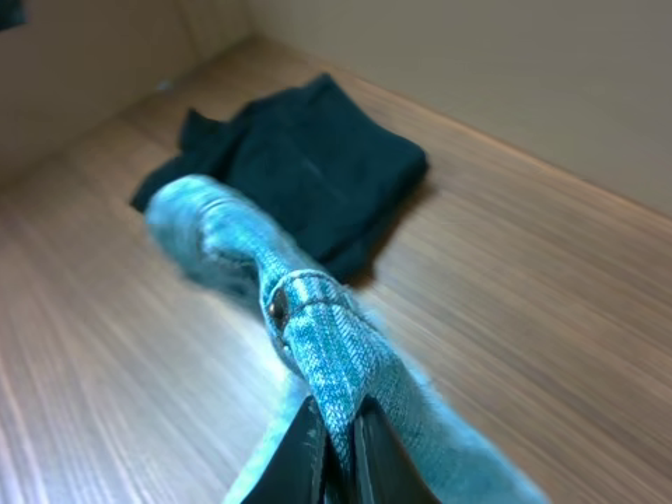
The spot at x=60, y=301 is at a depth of 20.3 in.
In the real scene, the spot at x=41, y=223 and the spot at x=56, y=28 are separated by 10.1 in, point to point.
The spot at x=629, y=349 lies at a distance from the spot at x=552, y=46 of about 11.1 in.
